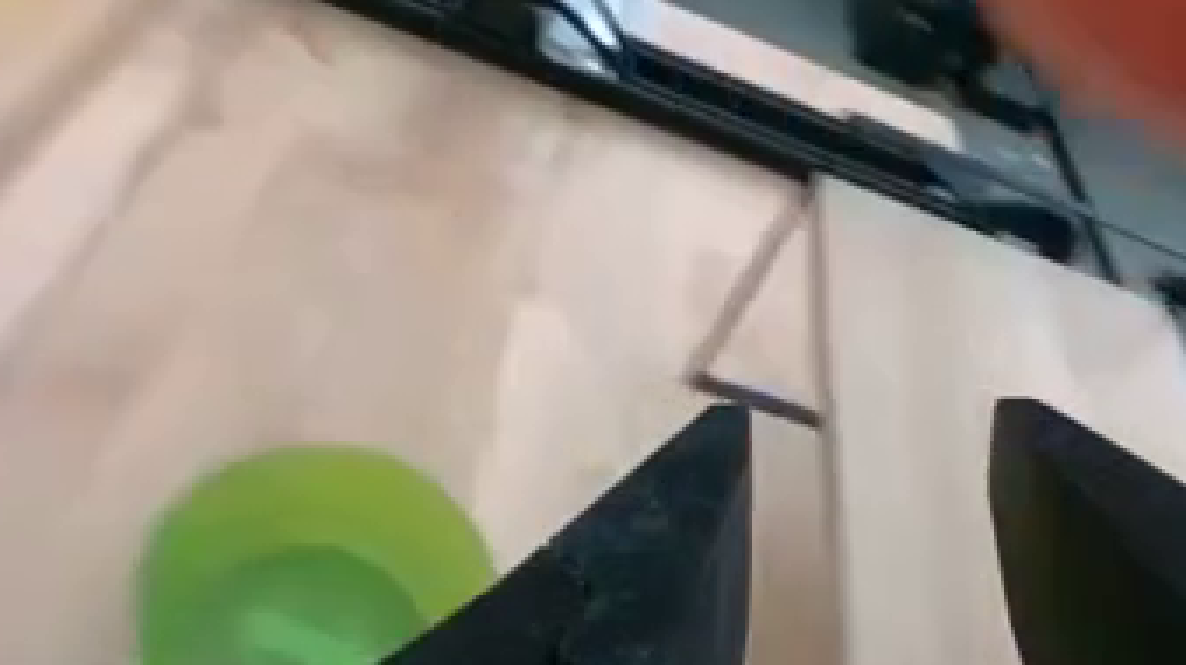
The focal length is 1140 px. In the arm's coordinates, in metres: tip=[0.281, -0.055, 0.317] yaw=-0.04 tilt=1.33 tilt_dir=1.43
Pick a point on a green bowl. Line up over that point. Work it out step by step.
Green bowl: pixel (313, 554)
Going straight down, the gripper lands: below the image
Error right in the image ~ -0.057 m
Error up in the image ~ 0.209 m
Image right, in the arm's axes = (cos(yaw), sin(yaw)) = (cos(-0.04), sin(-0.04)) = (0.999, -0.040)
Image up, in the arm's axes = (-sin(yaw), cos(yaw)) = (0.040, 0.999)
Move = error right * image right + error up * image up = -0.057 * (0.999, -0.040) + 0.209 * (0.040, 0.999) = (-0.049, 0.211) m
Target = tip + move = (0.281, -0.055) + (-0.049, 0.211) = (0.232, 0.156) m
Distance to move = sqrt((-0.049)**2 + 0.211**2) = 0.217 m
Lined up before moving (within 0.02 m)? 0.217 >= 0.02, so no
